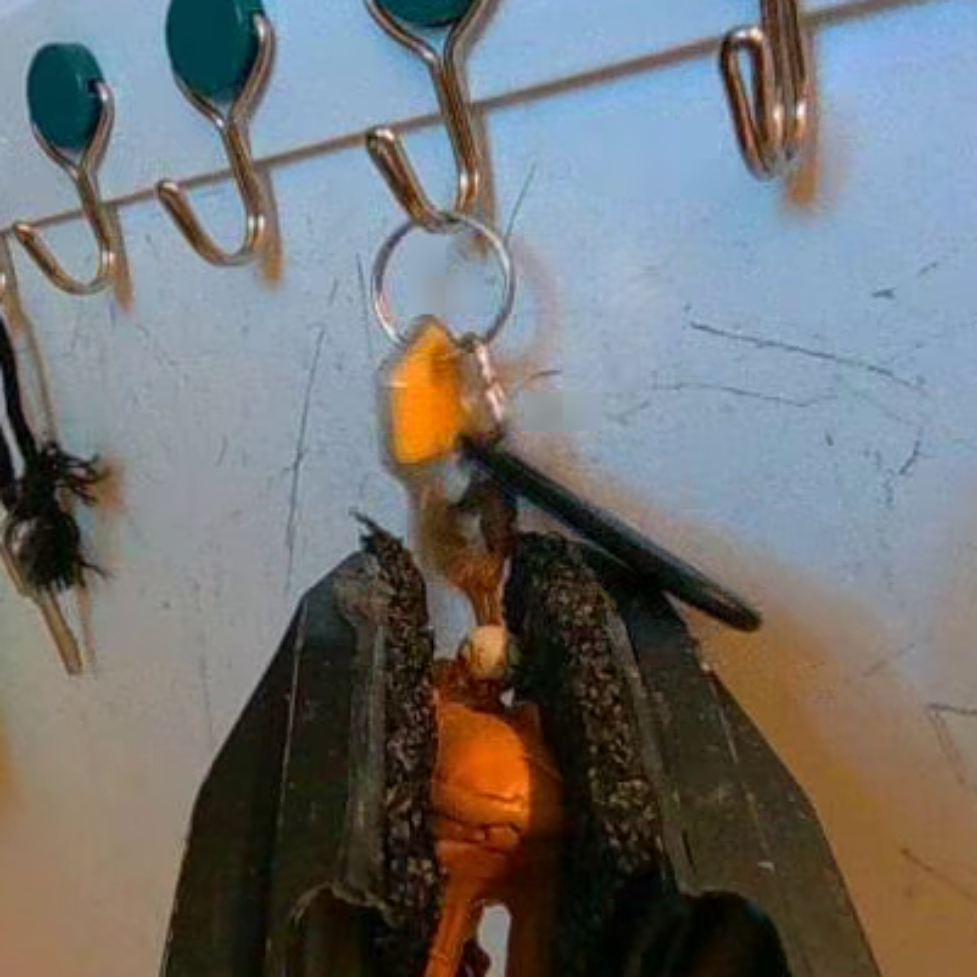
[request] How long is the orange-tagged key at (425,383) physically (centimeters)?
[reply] 1.8 cm
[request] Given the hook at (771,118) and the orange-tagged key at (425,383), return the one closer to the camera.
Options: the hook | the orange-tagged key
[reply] the hook
